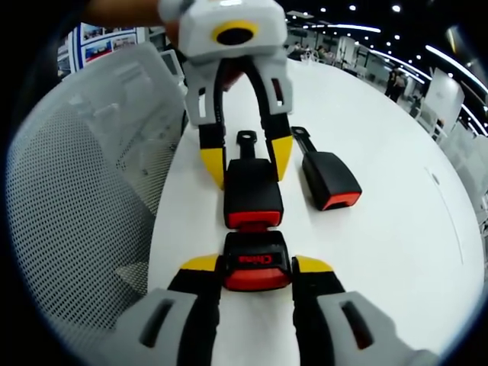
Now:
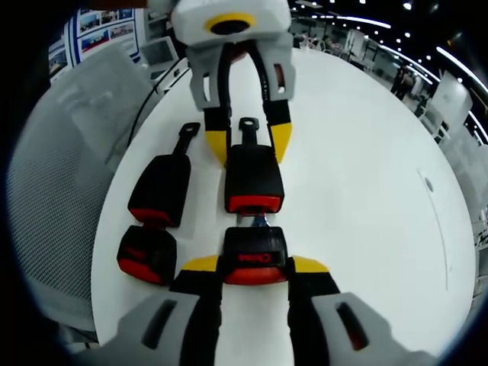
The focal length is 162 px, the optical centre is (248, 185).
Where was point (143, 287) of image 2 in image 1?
[240, 301]
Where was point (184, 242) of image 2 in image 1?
hidden
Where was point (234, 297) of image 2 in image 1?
hidden
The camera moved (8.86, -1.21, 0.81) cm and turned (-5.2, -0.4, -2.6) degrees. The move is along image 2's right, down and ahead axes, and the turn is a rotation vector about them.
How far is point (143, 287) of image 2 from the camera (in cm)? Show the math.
In image 1: (240, 301)
Lens distortion: too large to triangulate
Depth by eye: about 10.5 cm
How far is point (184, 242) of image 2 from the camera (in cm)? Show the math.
In image 1: hidden, so can't triangulate
Depth by eye: about 13.4 cm
